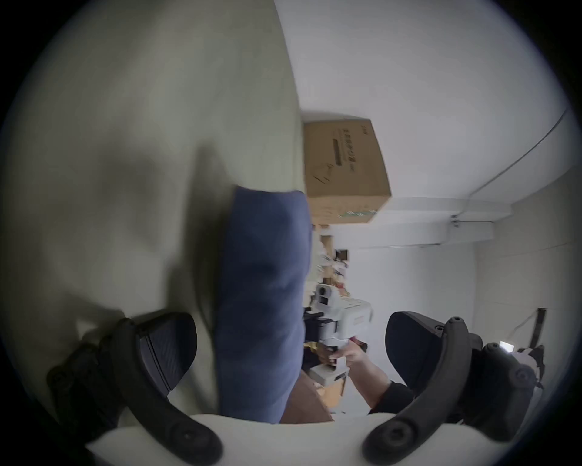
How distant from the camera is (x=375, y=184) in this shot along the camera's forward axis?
0.892 metres

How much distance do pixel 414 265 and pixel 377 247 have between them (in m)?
0.929

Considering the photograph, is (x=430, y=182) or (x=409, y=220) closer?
(x=430, y=182)

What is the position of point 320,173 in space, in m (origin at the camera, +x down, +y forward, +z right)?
(-0.349, 0.954, 0.170)

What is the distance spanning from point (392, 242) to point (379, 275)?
693 millimetres

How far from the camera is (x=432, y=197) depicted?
6.824 ft

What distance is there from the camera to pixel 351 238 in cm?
319.3

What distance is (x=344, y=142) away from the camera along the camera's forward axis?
3.229 ft

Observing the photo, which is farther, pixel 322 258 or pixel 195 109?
pixel 322 258

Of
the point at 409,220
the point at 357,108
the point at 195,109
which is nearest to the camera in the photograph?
the point at 195,109

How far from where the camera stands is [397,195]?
2155 millimetres

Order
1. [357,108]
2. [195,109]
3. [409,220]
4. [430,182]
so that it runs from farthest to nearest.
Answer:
[409,220] > [430,182] > [357,108] > [195,109]

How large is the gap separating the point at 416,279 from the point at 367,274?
1112mm

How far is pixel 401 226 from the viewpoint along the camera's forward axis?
9.967 feet

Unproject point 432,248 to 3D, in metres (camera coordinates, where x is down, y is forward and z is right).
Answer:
(0.308, 2.857, 3.006)

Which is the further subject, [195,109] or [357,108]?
[357,108]

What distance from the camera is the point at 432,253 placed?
284.6cm

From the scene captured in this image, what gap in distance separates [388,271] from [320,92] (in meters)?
3.203

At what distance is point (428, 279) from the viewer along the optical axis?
2778mm

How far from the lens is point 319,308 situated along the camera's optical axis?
1.044ft

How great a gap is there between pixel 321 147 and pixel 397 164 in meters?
0.974

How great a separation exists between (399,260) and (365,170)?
283.0 cm

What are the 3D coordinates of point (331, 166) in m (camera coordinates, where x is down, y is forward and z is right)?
(-0.402, 0.957, 0.237)
